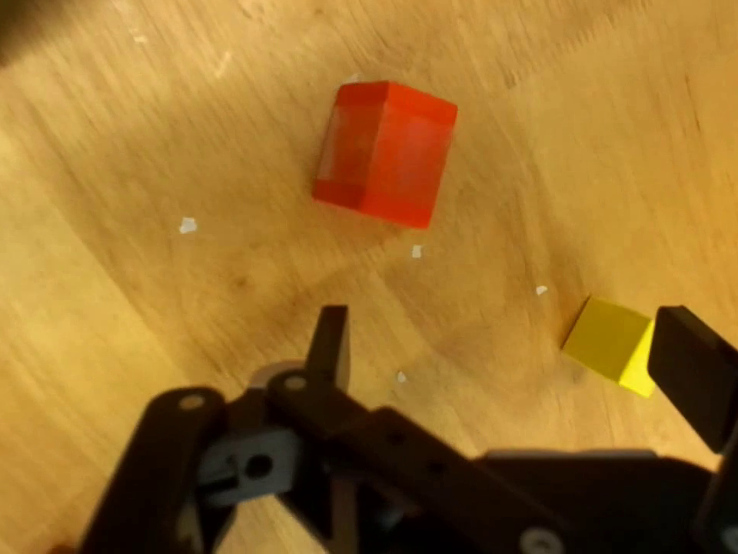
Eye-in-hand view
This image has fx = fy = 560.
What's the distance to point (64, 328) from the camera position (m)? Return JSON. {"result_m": 0.186}
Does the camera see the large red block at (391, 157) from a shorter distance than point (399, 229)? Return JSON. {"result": true}
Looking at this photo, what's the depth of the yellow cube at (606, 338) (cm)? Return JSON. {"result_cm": 22.6}
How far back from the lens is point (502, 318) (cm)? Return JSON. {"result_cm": 23.0}
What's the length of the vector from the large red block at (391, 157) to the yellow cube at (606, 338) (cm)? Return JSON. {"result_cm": 12.3}
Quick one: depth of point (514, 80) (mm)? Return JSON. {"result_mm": 209}
